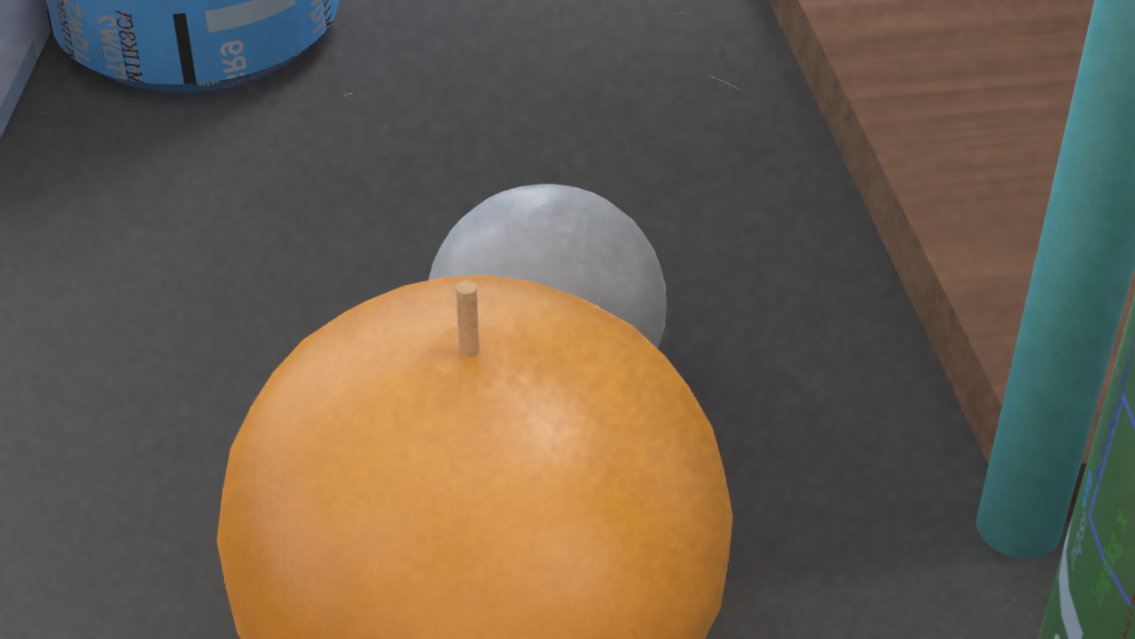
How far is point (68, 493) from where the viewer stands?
284 mm

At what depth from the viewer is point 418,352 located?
0.708ft

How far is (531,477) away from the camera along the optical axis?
0.206 metres

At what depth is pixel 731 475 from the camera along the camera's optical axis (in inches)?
11.33

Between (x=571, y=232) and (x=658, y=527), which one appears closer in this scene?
(x=658, y=527)

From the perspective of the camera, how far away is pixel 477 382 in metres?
0.212

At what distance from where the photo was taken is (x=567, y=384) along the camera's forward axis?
0.214 meters

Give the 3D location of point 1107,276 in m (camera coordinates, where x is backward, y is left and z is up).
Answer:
(-0.237, -0.073, 0.006)

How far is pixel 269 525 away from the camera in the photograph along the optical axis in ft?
0.698

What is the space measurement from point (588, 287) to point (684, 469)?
6.0cm

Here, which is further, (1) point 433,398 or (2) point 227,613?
(2) point 227,613

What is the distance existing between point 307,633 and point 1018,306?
14.7cm

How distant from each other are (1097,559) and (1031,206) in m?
0.144

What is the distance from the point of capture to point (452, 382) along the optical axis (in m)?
0.212

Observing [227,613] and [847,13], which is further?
[847,13]

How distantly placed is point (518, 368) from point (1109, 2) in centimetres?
8.5

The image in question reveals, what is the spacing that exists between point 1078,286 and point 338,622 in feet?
0.360

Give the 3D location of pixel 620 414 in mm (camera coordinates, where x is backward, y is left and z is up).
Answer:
(-214, -6, -12)

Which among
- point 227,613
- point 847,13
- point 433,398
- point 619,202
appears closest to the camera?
point 433,398

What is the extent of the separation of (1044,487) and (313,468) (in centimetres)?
11.6

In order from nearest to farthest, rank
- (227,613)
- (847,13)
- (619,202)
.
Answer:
1. (227,613)
2. (619,202)
3. (847,13)

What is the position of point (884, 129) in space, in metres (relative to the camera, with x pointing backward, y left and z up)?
(-0.341, -0.062, 0.037)

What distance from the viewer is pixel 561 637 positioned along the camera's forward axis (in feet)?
0.675
